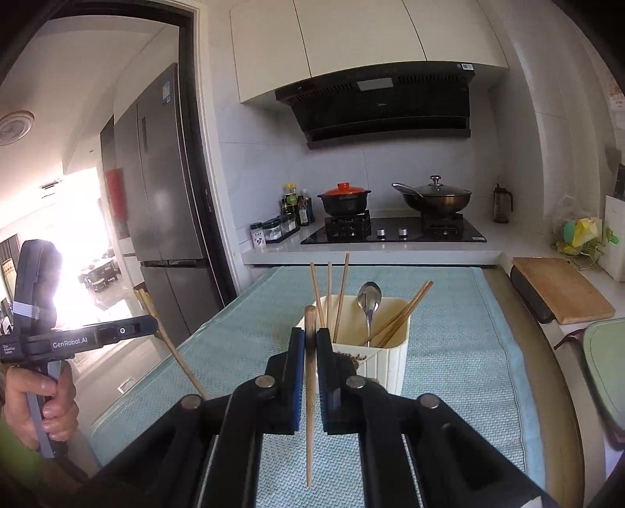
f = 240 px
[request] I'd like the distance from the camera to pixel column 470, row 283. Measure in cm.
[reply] 57.8cm or so.
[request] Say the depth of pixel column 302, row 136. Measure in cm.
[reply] Close to 125.6cm.
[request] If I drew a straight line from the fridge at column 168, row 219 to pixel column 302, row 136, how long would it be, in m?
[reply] That's roughly 0.886m.
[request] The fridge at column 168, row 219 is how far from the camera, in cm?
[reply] It's about 107.4cm away.
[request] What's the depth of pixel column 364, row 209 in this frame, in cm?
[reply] 105.4cm.
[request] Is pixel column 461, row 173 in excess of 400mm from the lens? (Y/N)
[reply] Y.
